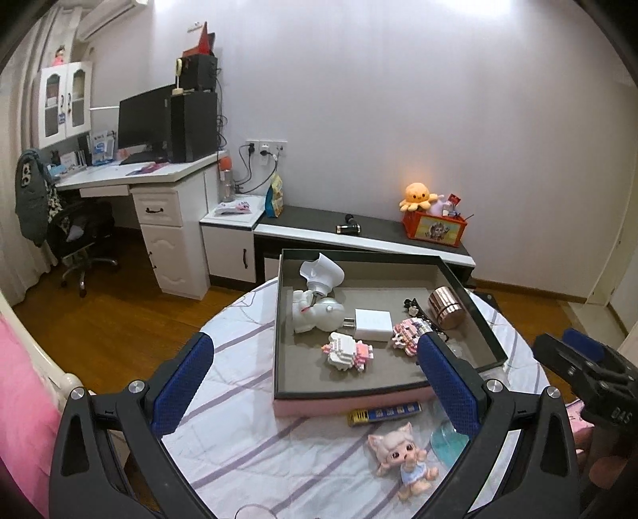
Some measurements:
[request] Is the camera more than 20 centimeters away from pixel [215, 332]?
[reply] yes
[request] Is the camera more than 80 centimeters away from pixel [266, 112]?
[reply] yes
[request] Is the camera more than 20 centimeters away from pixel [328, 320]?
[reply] yes
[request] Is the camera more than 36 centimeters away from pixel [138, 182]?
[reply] yes
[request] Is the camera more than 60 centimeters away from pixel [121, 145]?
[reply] yes
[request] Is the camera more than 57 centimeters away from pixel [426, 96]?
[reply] yes
